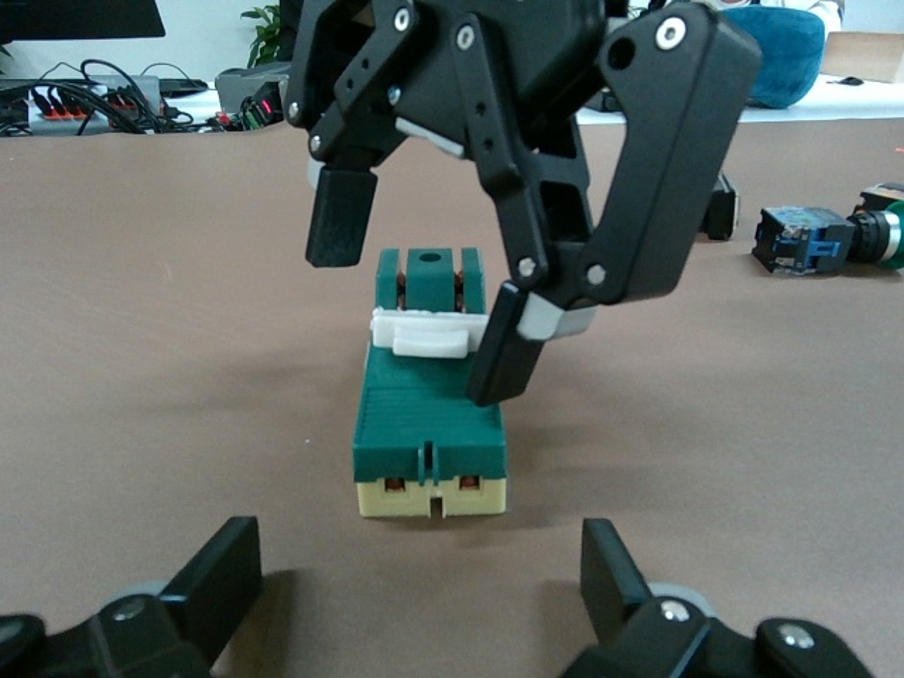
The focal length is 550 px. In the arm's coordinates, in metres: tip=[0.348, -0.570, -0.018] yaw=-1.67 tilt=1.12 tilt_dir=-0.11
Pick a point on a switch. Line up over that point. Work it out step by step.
Switch: pixel (431, 425)
Spot straight below the gripper: (422, 552)
Gap right in the picture: about 0.004 m
Gap up in the picture: about 0.013 m
Picture right, in the arm's axes = (cos(yaw), sin(yaw)) = (cos(-1.67), sin(-1.67)) = (-0.099, -0.995)
Picture up, in the arm's axes = (-sin(yaw), cos(yaw)) = (0.995, -0.099)
Move = gap right * picture right + gap up * picture up = 0.004 * (-0.099, -0.995) + 0.013 * (0.995, -0.099) = (0.013, -0.005) m
Goal = tip + move = (0.348, -0.570) + (0.013, -0.005) = (0.361, -0.575) m
Distance to move = sqrt(0.013^2 + (-0.005)^2) = 0.014 m
Lined up to begin with (within 0.02 m)? 0.014 < 0.02, so yes
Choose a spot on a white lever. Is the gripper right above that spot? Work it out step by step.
White lever: pixel (425, 334)
Spot straight below the gripper: (422, 552)
Gap right in the picture: about 0.002 m
Gap up in the picture: about 0.039 m
Picture right, in the arm's axes = (cos(yaw), sin(yaw)) = (cos(-1.67), sin(-1.67)) = (-0.099, -0.995)
Picture up, in the arm's axes = (-sin(yaw), cos(yaw)) = (0.995, -0.099)
Move = gap right * picture right + gap up * picture up = 0.002 * (-0.099, -0.995) + 0.039 * (0.995, -0.099) = (0.039, -0.006) m
Goal = tip + move = (0.348, -0.570) + (0.039, -0.006) = (0.387, -0.576) m
Distance to move = sqrt(0.039^2 + (-0.006)^2) = 0.039 m
Lined up (within 0.02 m)? 0.039 >= 0.02, so no
